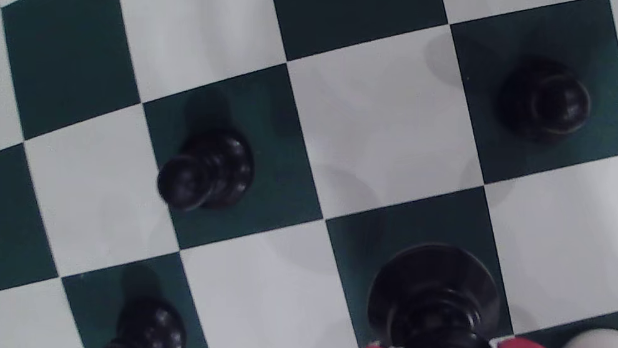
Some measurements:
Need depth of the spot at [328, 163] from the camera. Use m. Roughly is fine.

Depth: 0.18 m.

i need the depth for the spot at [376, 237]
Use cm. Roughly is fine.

Maybe 18 cm.

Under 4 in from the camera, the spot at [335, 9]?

No

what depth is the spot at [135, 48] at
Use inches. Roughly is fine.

7 in.

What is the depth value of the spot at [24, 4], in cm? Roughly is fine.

Looks like 18 cm.

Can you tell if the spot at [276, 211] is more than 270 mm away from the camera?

No

